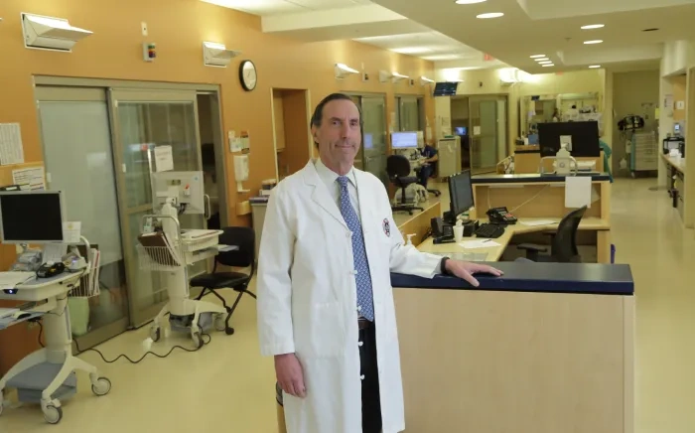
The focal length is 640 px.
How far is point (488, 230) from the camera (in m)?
5.088
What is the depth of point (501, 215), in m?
5.551
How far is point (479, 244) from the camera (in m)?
4.758
